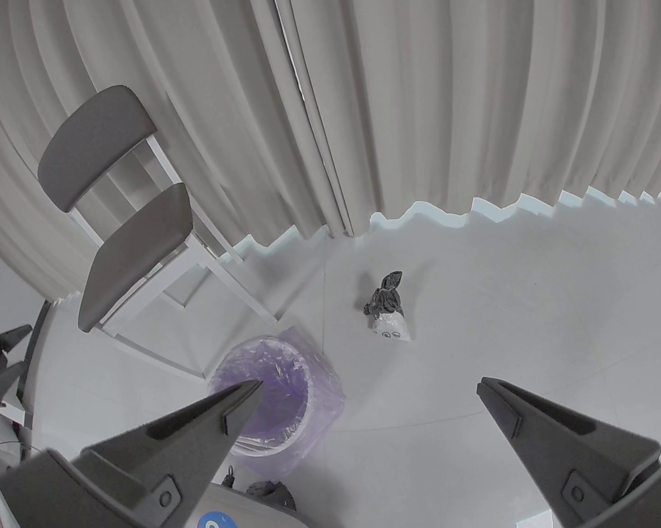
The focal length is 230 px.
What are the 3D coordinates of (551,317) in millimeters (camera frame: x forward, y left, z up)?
(481, -636, -158)

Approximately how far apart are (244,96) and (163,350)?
3.145 ft

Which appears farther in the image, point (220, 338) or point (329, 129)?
point (220, 338)

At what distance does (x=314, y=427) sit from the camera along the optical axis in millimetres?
375

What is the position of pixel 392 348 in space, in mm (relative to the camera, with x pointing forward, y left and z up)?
(600, -166, -234)

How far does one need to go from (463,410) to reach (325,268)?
0.62 metres

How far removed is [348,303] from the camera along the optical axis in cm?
73.0

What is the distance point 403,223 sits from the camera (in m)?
0.88

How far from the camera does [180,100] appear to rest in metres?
0.52

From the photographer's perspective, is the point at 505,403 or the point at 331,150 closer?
the point at 505,403

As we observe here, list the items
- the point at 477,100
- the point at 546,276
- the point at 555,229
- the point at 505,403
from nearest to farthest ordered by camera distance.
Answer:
the point at 505,403
the point at 477,100
the point at 546,276
the point at 555,229

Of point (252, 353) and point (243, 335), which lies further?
point (243, 335)

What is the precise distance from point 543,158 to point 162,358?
4.652 ft

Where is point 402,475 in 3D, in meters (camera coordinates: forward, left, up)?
(0.399, -0.148, -0.490)

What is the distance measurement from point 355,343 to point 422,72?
778mm

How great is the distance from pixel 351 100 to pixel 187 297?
100.6 centimetres

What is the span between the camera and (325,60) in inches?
17.42

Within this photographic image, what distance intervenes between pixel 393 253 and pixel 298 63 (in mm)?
638

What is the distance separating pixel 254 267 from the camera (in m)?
0.96

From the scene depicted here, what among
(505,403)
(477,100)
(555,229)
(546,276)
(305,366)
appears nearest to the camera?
(505,403)

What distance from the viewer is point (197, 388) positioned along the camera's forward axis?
691mm

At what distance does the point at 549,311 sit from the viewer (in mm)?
493

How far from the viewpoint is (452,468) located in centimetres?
37.2
